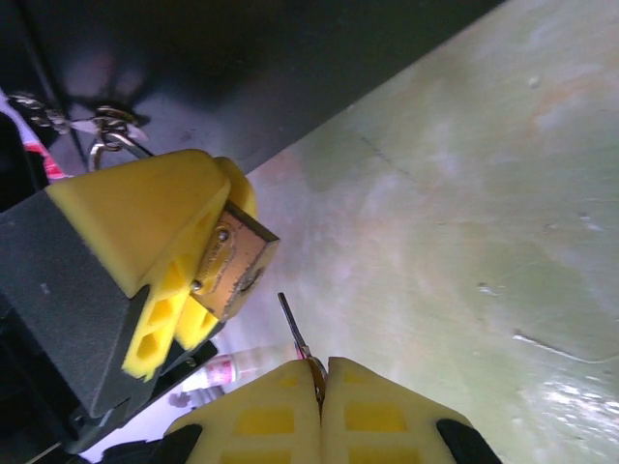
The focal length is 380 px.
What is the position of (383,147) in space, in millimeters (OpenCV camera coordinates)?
(27, -33, 145)

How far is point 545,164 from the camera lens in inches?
3.57

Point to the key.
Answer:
(293, 327)

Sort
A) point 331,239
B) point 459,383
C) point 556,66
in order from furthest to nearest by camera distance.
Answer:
point 331,239, point 459,383, point 556,66

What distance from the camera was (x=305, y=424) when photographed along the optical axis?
6.3cm

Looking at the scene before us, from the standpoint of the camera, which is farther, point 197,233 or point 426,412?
point 197,233

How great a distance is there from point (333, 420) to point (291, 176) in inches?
6.87

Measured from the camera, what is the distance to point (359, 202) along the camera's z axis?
16.3cm

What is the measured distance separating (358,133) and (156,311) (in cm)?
10.6

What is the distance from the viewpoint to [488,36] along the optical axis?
10.1cm

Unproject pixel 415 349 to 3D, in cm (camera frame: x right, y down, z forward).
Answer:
(3.8, 4.3, 13.8)

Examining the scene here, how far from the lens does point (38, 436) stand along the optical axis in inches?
4.09

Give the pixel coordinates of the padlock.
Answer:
[237,261]

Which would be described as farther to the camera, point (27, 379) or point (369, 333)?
point (369, 333)

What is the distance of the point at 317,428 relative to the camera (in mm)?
62

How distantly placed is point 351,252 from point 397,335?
0.04 m

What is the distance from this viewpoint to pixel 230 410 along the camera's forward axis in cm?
6.8

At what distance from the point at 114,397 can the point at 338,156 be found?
0.13 meters

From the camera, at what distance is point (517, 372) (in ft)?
0.33
